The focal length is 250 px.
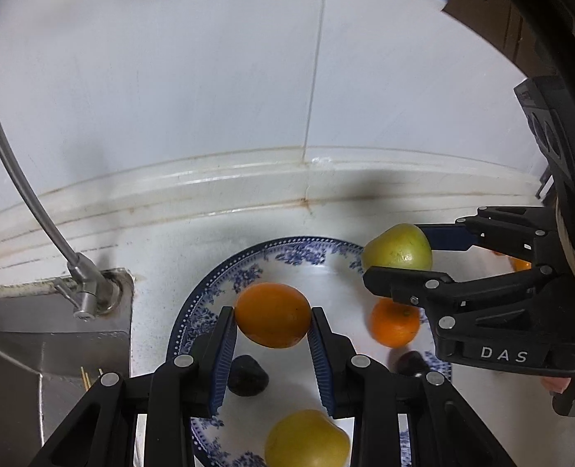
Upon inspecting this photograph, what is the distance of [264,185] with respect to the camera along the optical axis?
25.2 centimetres

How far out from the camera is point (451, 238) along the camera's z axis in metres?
0.14

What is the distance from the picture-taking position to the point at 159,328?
171mm

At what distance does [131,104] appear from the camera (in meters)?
0.16

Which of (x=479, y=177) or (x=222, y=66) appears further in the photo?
(x=479, y=177)

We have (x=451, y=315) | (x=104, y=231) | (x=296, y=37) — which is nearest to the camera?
(x=451, y=315)

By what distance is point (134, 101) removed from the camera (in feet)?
0.52

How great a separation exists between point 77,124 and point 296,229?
0.24 metres

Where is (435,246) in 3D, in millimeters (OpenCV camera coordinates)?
(103, 8, 155)

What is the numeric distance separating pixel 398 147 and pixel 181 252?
0.27 meters

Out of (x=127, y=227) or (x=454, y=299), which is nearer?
(x=454, y=299)

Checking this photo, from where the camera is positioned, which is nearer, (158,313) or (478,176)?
(158,313)

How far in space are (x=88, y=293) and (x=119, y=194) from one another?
0.340 ft

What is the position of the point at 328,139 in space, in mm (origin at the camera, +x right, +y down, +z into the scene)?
(43, -96, 245)

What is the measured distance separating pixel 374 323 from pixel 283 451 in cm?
11.0

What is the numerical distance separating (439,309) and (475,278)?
0.21 metres

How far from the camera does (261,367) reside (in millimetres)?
150

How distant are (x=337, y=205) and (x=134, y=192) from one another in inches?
8.59

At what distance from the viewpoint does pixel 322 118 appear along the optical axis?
0.22 metres

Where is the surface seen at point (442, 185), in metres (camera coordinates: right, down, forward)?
(0.227, -0.074, 0.318)

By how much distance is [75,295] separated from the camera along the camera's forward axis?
141 mm

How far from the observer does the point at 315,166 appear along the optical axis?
256 millimetres

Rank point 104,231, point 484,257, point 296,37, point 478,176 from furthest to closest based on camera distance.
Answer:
point 478,176 → point 484,257 → point 104,231 → point 296,37
